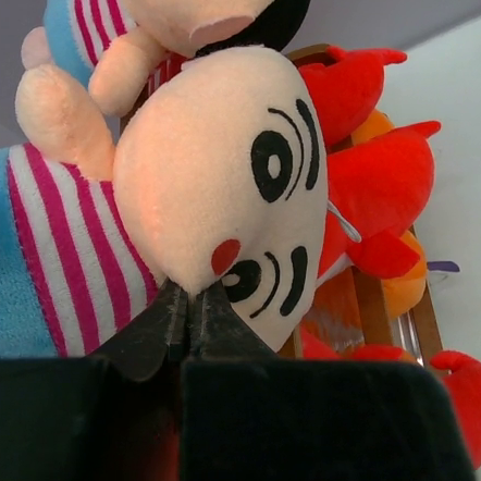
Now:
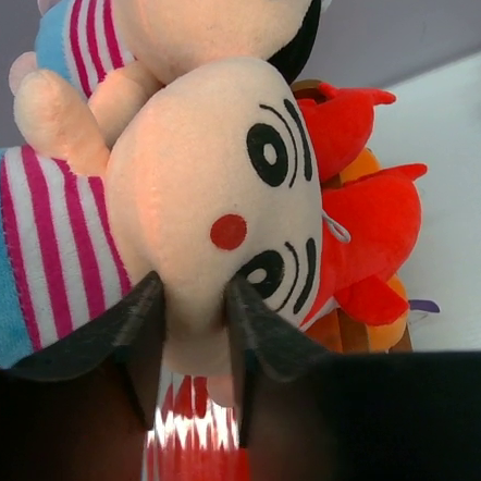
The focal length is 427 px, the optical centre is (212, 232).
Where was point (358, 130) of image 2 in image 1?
[368, 90]
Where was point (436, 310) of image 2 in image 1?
[456, 270]
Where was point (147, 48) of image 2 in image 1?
[146, 12]
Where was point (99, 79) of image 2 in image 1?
[104, 47]
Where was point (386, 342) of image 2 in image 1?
[405, 302]
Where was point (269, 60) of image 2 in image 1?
[264, 13]
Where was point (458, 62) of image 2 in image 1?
[477, 19]
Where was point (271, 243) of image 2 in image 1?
moved
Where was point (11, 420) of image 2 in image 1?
on the gripper
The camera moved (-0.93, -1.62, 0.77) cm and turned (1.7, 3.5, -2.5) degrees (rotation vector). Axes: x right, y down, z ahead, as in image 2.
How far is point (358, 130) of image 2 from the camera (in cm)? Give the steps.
Match in image 1: (368, 90)
Lens distortion: small
With the camera's turn undone = (368, 90) rotated by (-1.7, -3.5, 2.5) degrees = (343, 113)
Shift in y = 113 - 130 = -17 px
Pixels from centre = 113 - 232 = -119 px
Depth = (focal length * move down - pixels from centre * move ahead) / shift = (427 * (-1.62) - (-119) * 0.77) / (-17) = (-691.74 - (-91.63)) / (-17) = -600.11 / (-17) = 35.3 cm
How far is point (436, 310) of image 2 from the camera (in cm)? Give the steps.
Match in image 1: (456, 270)
Lens distortion: small
With the camera's turn undone = (456, 270) rotated by (-1.7, -3.5, 2.5) degrees = (421, 291)
Shift in y = 291 - 310 = -19 px
Pixels from centre = 291 - 232 = 59 px
Depth = (focal length * move down - pixels from centre * move ahead) / shift = (427 * (-1.62) - 59 * 0.77) / (-19) = (-691.74 - 45.43) / (-19) = -737.17 / (-19) = 38.8 cm
